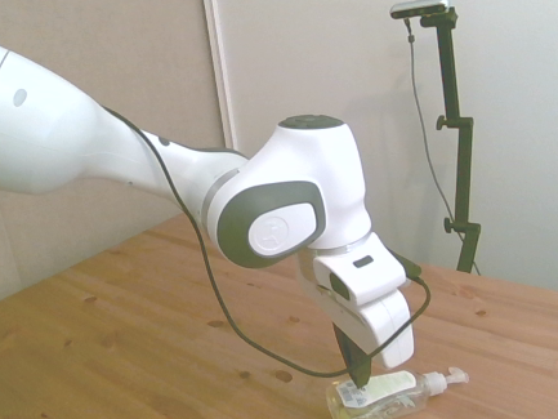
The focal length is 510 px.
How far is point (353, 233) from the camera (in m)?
0.522
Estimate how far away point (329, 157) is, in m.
0.494
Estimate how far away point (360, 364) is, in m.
0.602
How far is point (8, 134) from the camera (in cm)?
36.5
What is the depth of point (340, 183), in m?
0.502
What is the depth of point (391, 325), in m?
0.496
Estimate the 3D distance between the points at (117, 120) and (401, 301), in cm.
33.4
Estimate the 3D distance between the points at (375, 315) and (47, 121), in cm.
34.6
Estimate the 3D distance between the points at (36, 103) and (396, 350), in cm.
39.9
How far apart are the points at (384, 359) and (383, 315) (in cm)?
4.5
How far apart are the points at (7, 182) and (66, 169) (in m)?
0.044
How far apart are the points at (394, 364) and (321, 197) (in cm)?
18.2
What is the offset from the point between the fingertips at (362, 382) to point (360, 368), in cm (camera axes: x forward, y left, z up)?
-2.5, 0.8, 2.8
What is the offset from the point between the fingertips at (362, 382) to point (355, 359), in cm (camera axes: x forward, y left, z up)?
-3.3, 1.6, 4.2
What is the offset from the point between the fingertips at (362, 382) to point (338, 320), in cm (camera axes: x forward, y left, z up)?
-4.4, 3.7, 9.1
